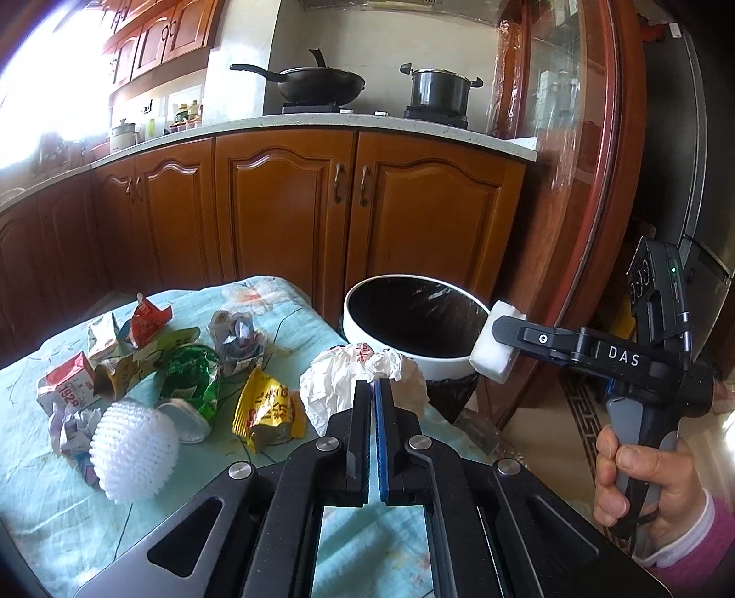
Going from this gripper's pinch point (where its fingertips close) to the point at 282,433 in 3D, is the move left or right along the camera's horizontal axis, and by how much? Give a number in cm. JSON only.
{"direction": "left", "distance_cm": 7.4}

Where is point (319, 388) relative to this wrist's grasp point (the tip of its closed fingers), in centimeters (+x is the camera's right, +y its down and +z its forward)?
(-2.5, 0.0, 0.1)

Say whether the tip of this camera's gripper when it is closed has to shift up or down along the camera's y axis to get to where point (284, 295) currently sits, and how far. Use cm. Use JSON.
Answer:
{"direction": "up", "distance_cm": 6.4}

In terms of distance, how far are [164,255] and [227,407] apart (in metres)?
1.012

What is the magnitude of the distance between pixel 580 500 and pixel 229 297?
1.065 m

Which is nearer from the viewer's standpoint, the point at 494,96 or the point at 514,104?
the point at 514,104

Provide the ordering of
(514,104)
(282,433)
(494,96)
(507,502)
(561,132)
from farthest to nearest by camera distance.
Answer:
(494,96) → (514,104) → (561,132) → (282,433) → (507,502)

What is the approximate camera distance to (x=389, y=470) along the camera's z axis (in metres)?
0.071

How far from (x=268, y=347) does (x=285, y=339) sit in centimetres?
2.2

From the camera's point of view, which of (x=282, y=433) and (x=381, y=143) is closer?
(x=282, y=433)

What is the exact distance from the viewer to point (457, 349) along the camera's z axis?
43.7 centimetres

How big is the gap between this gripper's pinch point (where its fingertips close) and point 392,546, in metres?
0.123

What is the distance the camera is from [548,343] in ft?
0.474

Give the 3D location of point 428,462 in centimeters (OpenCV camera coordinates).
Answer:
(1.5, 4.1, 7.0)

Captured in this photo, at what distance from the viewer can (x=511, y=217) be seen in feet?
2.215

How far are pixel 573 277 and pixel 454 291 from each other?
10.38 inches

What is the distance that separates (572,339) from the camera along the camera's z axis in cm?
12.5

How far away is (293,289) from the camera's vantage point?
1.390 feet

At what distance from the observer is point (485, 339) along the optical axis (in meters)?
0.186

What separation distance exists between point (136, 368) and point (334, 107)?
0.904 m

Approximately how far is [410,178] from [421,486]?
0.729 m

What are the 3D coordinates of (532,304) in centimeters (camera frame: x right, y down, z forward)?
(43.1, -2.9, 67.7)

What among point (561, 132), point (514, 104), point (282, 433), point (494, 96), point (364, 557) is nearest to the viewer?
point (364, 557)

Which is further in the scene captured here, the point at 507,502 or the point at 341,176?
the point at 341,176

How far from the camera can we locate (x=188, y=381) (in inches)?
8.40

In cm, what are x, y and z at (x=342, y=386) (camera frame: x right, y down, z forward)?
(-1.4, 3.3, 12.9)

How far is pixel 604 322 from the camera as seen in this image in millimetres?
845
